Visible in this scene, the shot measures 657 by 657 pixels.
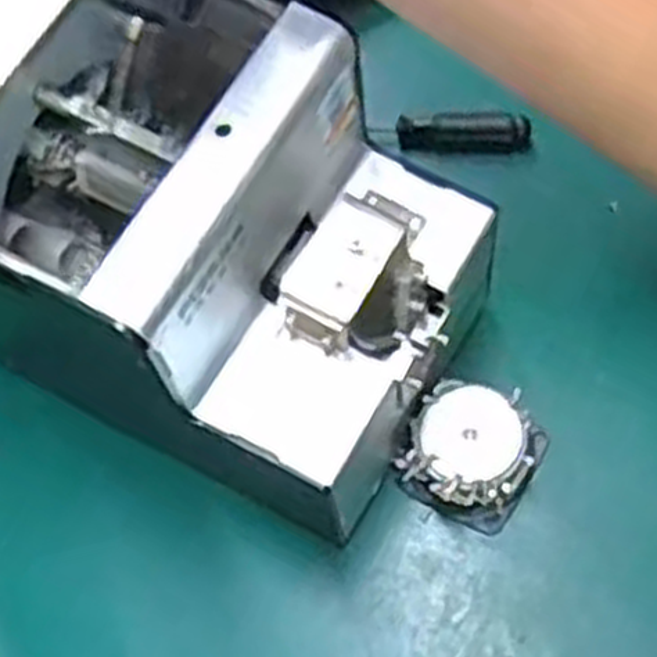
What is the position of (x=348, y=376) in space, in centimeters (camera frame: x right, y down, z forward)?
(0.7, 1.7, 39.3)

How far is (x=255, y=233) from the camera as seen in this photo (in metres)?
0.40

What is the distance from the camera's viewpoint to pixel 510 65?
35.3 centimetres

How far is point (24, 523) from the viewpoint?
18.07 inches

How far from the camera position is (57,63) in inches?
15.06

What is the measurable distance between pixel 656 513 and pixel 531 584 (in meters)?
0.06

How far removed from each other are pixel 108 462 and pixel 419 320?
0.486 feet

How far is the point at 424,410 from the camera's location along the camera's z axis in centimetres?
43.1

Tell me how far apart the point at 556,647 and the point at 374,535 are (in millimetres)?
85

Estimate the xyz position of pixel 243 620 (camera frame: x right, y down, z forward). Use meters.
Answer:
(-0.033, 0.115, 0.433)

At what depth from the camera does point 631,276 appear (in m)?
0.47

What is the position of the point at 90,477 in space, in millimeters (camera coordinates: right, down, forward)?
(-96, 62, 464)

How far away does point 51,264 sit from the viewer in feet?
1.45

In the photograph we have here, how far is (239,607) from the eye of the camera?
0.44 m

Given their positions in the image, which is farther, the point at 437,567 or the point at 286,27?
the point at 437,567

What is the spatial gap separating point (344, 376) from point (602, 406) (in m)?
0.12

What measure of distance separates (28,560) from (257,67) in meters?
0.22

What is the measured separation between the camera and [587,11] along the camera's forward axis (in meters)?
0.33

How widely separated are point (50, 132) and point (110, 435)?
126 millimetres
